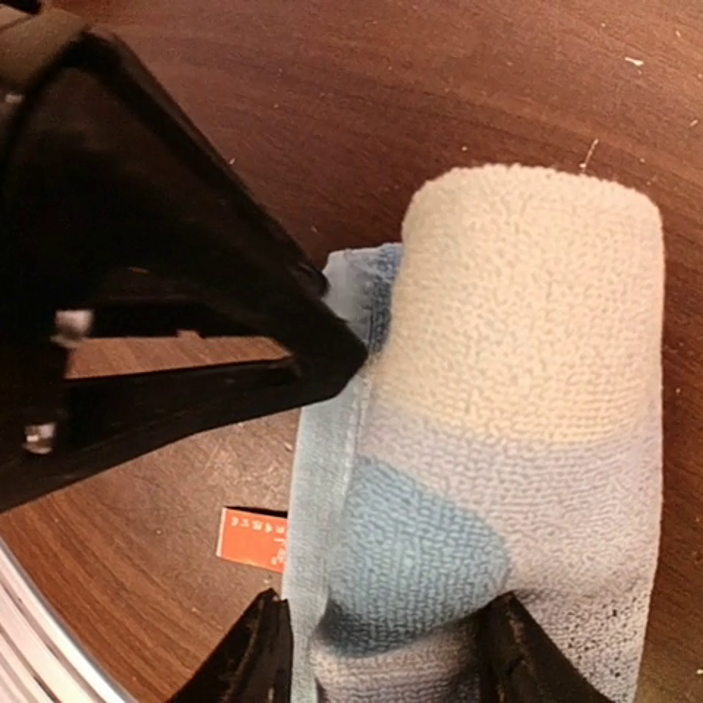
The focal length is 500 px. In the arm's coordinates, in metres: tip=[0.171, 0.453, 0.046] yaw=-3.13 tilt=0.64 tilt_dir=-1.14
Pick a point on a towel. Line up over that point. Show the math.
Towel: at (484, 465)
Where the gripper would land: (384, 614)
Gap right in the picture ≈ 0.020 m
Gap up in the picture ≈ 0.032 m
Picture right, in the arm's axes = (cos(yaw), sin(yaw)) = (cos(-3.13), sin(-3.13)) = (-1.000, -0.012)
Picture up, in the arm's axes = (-sin(yaw), cos(yaw)) = (0.012, -1.000)
Move = gap right × picture right + gap up × picture up = 0.020 × (-1.000, -0.012) + 0.032 × (0.012, -1.000) = (-0.020, -0.032) m
Target = tip + move = (0.171, 0.453) + (-0.020, -0.032) = (0.151, 0.421) m
Distance to move = √((-0.020)² + (-0.032)²) = 0.038 m
Lined up before moving (within 0.02 m)? 0.038 ≥ 0.02, so no
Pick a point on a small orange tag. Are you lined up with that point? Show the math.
Small orange tag: at (254, 538)
Where the gripper would land: (384, 614)
Gap right in the picture ≈ -0.051 m
Gap up in the picture ≈ 0.006 m
Picture right, in the arm's axes = (cos(yaw), sin(yaw)) = (cos(-3.13), sin(-3.13)) = (-1.000, -0.012)
Picture up, in the arm's axes = (-sin(yaw), cos(yaw)) = (0.012, -1.000)
Move = gap right × picture right + gap up × picture up = -0.051 × (-1.000, -0.012) + 0.006 × (0.012, -1.000) = (0.051, -0.005) m
Target = tip + move = (0.171, 0.453) + (0.051, -0.005) = (0.222, 0.448) m
Distance to move = √(0.051² + (-0.005)²) = 0.051 m
Lined up (within 0.02 m)? 0.051 ≥ 0.02, so no
